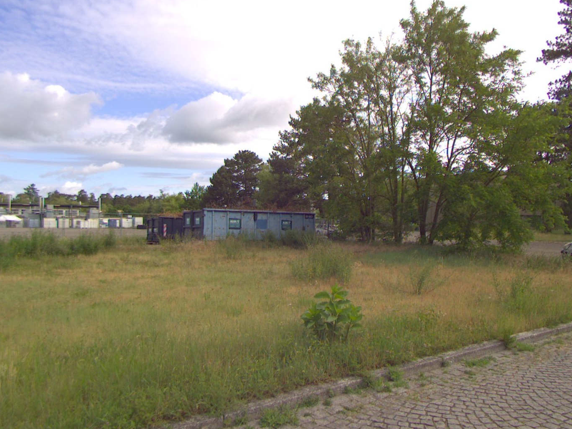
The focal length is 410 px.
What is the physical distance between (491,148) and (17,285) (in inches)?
571

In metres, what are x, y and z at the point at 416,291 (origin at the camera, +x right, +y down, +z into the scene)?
(2.74, 1.56, 8.61)

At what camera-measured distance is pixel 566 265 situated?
40.5ft

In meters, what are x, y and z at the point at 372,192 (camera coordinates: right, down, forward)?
(3.83, -0.92, 18.12)

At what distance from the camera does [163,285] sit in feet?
29.7

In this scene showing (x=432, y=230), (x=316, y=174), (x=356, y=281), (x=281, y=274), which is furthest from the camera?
(x=316, y=174)

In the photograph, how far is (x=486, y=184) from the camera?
51.7ft

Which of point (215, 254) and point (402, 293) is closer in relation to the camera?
point (402, 293)

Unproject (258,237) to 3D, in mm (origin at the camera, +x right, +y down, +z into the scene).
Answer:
(-1287, 1050, 19216)

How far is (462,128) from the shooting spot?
14.4 m

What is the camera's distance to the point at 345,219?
1895cm

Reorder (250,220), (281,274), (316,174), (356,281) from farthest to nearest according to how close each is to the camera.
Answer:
(250,220), (316,174), (281,274), (356,281)

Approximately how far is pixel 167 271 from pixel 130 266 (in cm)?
114

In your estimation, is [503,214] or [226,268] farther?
[503,214]

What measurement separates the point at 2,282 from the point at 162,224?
1595cm

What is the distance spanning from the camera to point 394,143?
1632 centimetres

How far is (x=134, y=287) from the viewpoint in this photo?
8.82 meters

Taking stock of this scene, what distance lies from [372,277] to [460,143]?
9.22 meters

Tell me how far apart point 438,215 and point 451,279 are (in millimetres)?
6778

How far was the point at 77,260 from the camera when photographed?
12.6m

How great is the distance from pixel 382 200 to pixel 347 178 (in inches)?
87.7

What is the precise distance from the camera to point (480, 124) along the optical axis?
13.7m

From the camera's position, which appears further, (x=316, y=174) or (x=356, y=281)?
(x=316, y=174)
